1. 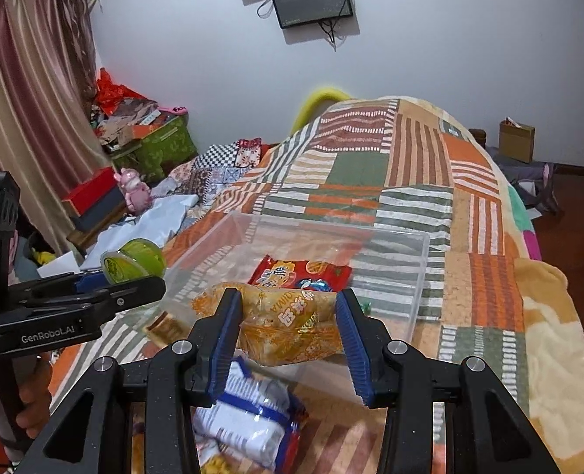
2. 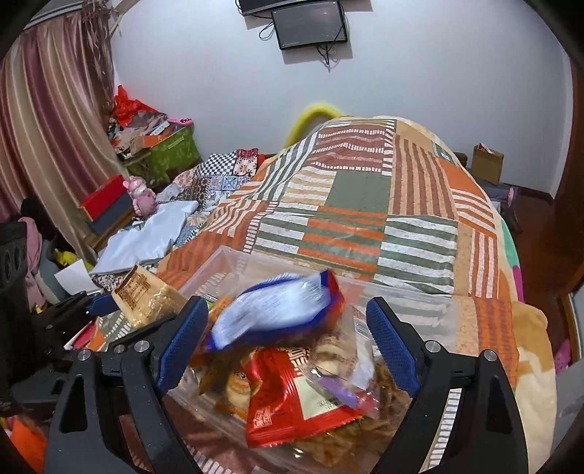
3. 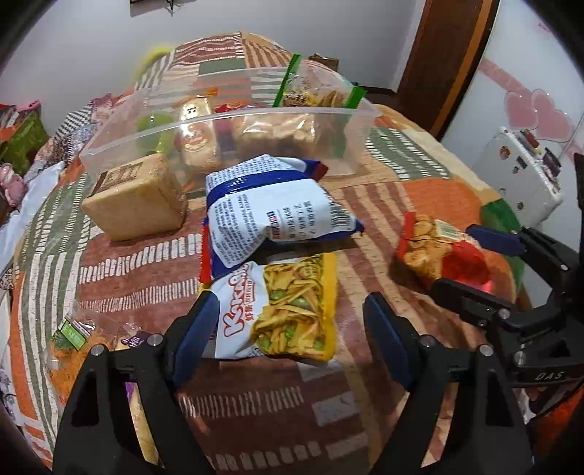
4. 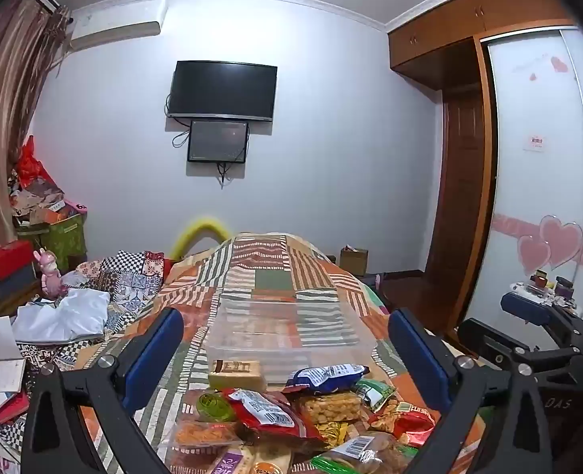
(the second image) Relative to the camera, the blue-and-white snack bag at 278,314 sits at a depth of 14.8 centimetres.
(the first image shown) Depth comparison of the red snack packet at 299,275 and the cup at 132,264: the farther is the red snack packet.
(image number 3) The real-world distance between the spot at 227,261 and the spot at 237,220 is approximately 2.7 centimetres.
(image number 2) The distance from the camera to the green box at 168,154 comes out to 134.0 centimetres.
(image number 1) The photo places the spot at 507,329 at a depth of 20.0 centimetres.
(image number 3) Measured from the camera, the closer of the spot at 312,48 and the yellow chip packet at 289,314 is the yellow chip packet at 289,314.
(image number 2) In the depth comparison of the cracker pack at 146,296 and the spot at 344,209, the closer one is the cracker pack at 146,296.
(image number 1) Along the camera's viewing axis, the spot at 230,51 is 133.2 centimetres out.
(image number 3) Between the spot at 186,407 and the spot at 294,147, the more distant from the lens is the spot at 294,147.
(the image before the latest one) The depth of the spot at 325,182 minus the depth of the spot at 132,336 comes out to 9.8 centimetres.
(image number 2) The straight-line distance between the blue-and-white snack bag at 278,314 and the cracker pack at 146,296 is 9.0 centimetres.
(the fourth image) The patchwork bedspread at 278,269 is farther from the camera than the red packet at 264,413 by 58.3 centimetres.
